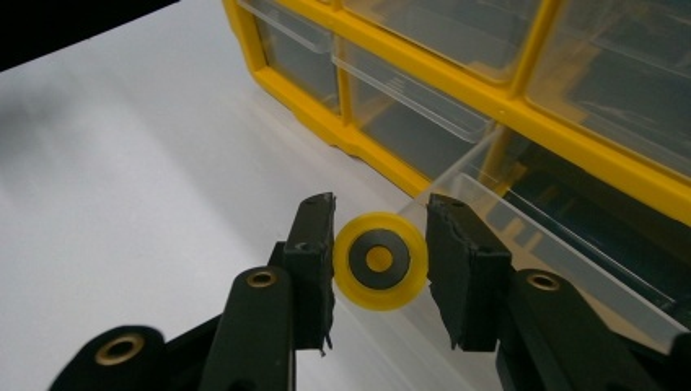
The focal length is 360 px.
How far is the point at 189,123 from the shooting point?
348 millimetres

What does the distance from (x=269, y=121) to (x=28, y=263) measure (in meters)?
0.220

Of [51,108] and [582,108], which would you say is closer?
[582,108]

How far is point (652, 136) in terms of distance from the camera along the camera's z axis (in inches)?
5.02

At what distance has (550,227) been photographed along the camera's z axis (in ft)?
0.750

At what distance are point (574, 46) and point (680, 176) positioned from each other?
61 millimetres

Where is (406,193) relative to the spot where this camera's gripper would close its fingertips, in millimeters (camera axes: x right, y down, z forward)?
(40, -8, 167)

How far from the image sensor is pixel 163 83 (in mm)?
389

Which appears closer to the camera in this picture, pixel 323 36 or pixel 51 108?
pixel 323 36

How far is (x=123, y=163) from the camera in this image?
32.2cm

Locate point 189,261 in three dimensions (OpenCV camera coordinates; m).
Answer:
(-0.113, 0.048, 0.258)

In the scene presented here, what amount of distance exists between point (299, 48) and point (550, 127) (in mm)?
200

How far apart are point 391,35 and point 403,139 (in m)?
0.074

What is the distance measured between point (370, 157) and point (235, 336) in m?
0.237

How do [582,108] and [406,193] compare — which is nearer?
[582,108]

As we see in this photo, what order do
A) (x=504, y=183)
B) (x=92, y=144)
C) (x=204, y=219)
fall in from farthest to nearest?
(x=92, y=144) > (x=204, y=219) > (x=504, y=183)

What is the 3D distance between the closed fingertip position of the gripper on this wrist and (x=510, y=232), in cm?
8.5

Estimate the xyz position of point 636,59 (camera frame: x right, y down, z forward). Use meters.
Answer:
(0.097, -0.045, 0.117)

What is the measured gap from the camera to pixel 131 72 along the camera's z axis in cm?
40.6

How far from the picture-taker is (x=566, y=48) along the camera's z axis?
13.2cm

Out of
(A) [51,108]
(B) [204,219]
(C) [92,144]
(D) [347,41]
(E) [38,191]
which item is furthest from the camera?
(A) [51,108]

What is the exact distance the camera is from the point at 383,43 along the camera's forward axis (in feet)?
0.645

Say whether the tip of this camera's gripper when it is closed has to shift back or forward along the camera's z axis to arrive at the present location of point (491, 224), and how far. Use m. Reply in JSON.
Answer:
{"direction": "forward", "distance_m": 0.059}

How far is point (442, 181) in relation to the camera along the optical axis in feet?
0.524

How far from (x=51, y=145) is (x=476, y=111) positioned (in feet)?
1.277

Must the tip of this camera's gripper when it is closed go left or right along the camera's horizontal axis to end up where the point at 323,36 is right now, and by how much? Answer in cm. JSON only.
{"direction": "left", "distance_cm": 2.3}

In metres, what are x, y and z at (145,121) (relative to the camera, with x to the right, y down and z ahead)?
(-0.200, -0.074, 0.354)
